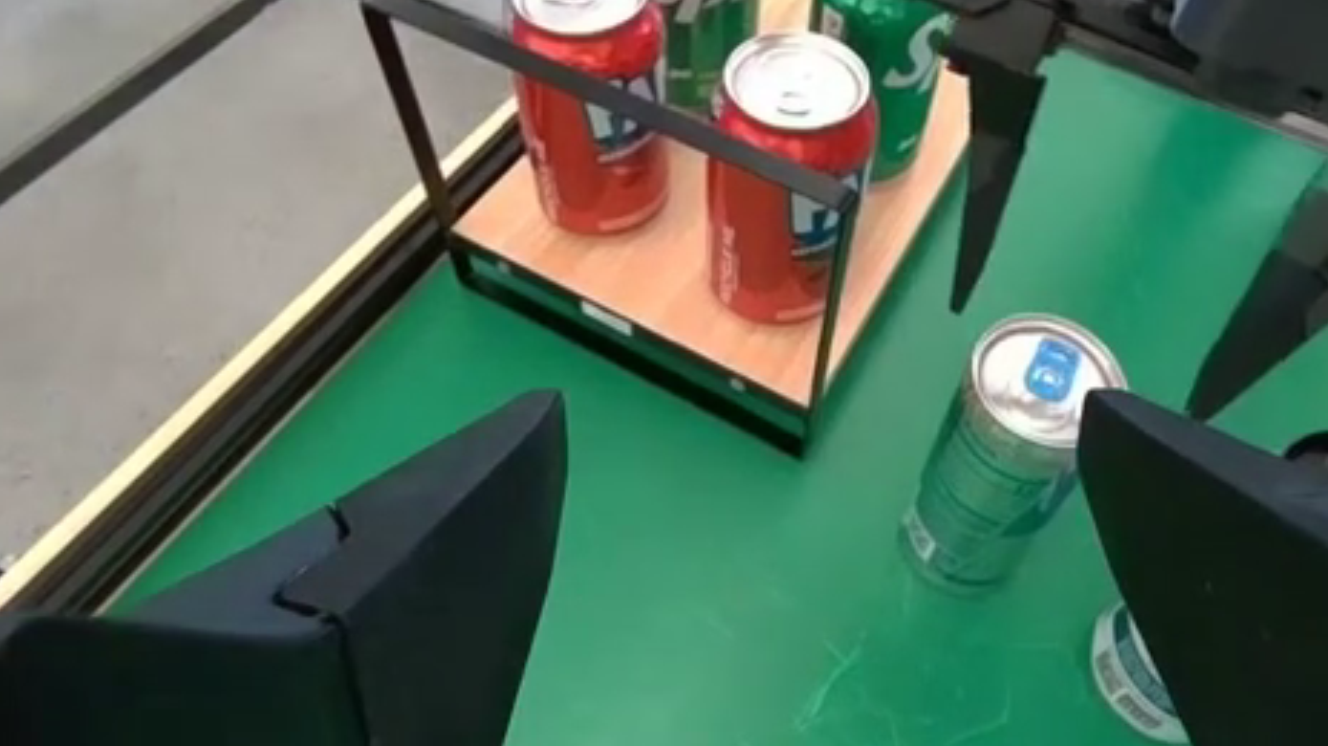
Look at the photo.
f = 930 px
[request] How wide must the gripper open to fit around the silver lid at (798, 84)?
[reply] 5.5cm
[request] How far apart are the green Sprite can at (887, 21) and the silver lid at (798, 84) in real space, point to point?
[reply] 7.3cm
